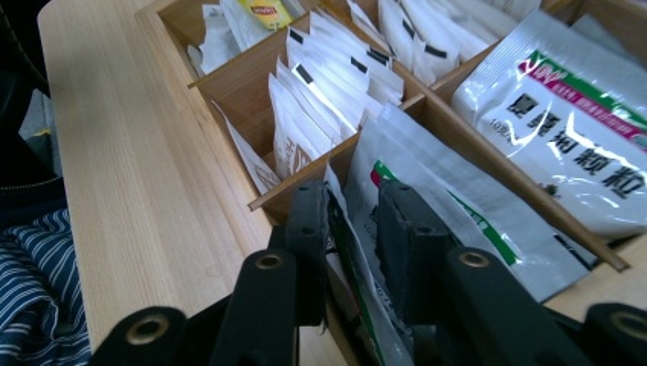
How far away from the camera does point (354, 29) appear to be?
0.444 ft

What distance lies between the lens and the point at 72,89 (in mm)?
293

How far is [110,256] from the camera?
0.20 metres

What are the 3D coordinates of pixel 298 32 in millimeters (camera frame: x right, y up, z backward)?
(-11, 64, -141)

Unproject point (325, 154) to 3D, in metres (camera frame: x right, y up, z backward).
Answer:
(0.001, 0.009, -0.111)

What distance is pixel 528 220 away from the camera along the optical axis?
0.09m

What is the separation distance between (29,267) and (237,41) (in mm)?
215

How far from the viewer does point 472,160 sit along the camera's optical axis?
0.11m

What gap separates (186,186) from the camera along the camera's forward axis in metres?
0.21

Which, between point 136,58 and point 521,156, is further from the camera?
point 136,58

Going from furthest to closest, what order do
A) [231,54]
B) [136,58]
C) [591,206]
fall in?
[136,58]
[231,54]
[591,206]

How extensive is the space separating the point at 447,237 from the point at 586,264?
0.04 m

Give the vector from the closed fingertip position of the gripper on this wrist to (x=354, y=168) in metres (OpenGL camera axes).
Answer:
(0.002, 0.011, -0.002)

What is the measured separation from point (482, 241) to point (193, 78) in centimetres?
13.1

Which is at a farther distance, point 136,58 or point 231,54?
point 136,58

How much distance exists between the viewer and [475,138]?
10.4 centimetres

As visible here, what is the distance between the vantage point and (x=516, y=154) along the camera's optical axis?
0.11 meters

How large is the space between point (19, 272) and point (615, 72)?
12.36 inches

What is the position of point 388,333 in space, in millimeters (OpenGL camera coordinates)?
(20, -46, -101)

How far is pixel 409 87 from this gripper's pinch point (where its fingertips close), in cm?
4.6

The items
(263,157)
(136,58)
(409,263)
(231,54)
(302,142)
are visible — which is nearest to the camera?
(409,263)

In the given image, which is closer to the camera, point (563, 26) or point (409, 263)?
point (409, 263)

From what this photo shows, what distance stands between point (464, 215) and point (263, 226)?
0.06m

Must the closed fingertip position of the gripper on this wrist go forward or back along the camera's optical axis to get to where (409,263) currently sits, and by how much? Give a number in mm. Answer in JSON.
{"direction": "back", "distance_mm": 42}

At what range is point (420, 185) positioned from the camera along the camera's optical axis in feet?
0.31

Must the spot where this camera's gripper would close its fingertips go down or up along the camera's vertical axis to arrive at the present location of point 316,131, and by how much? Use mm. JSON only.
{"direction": "up", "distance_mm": 25}

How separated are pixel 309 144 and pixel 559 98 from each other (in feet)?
0.27
